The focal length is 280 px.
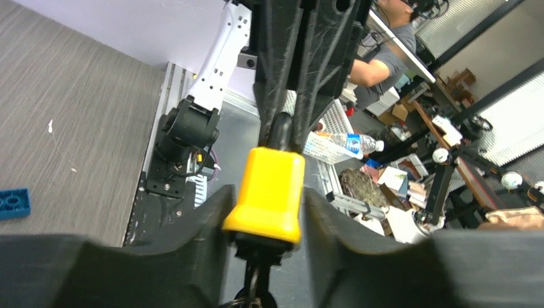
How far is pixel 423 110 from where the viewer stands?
278.4 centimetres

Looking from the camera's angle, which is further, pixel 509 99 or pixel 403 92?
pixel 403 92

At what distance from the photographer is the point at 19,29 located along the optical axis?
529mm

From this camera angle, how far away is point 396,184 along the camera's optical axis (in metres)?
2.413

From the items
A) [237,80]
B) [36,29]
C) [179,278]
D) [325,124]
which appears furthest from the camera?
[325,124]

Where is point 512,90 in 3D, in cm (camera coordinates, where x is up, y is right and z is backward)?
(78.5, 294.6, -335.9)

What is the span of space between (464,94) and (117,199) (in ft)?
17.433

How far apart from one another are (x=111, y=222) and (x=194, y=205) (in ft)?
0.473

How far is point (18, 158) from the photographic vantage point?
1.305ft

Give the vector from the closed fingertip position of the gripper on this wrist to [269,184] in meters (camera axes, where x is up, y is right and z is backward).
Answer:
(0.008, 0.002, 0.048)

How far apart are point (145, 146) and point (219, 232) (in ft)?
1.613

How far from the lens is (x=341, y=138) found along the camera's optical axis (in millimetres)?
853

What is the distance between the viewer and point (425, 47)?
14.474ft

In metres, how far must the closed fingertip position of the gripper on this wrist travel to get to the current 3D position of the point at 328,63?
0.086

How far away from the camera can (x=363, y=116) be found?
422.0 cm

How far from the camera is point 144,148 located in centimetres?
53.9

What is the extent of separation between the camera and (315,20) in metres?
0.135

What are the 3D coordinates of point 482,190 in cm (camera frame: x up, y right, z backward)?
(-29.1, 172.9, -225.5)

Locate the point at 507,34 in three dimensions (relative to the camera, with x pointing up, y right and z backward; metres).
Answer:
(1.686, 3.290, -3.837)

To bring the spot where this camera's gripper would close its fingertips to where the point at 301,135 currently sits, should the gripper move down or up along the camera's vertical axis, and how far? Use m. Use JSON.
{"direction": "up", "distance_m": 0.027}

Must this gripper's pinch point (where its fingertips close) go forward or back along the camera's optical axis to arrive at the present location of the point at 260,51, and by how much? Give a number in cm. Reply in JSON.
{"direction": "forward", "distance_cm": 2.5}

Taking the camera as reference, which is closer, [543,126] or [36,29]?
[36,29]

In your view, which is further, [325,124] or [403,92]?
[403,92]

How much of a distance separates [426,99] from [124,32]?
551.3cm

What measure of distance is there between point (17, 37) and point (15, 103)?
0.554 feet

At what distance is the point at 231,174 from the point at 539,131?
3.983m

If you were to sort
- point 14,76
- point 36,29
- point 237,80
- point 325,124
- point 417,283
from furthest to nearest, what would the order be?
point 325,124
point 237,80
point 36,29
point 14,76
point 417,283
